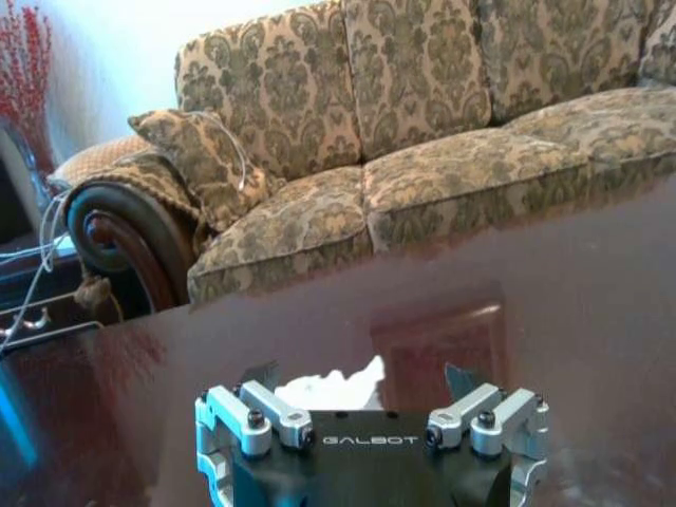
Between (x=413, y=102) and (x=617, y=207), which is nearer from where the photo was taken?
(x=617, y=207)

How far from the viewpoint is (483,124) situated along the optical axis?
1369 mm

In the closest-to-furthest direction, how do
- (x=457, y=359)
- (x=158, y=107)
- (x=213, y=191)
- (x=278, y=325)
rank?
(x=457, y=359)
(x=278, y=325)
(x=213, y=191)
(x=158, y=107)

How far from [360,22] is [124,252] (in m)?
1.07

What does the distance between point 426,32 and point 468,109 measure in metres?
0.28

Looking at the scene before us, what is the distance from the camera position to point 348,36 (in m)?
1.40

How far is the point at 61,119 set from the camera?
1.80 m

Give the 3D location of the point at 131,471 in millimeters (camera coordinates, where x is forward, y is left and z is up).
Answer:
(297, 183, -138)

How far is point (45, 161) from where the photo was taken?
1.69m

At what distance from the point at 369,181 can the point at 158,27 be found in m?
1.28

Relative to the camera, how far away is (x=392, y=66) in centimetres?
137.7

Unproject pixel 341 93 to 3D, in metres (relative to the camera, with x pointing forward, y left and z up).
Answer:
(1.409, -0.002, 0.512)

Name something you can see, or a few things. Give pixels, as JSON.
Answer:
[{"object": "crumpled white tissue", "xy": [336, 390]}]

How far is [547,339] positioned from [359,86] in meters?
1.26

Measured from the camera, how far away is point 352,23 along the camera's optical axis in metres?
1.39

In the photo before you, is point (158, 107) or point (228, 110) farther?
point (158, 107)

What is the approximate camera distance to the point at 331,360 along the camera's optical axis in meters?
0.35

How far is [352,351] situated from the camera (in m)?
0.35
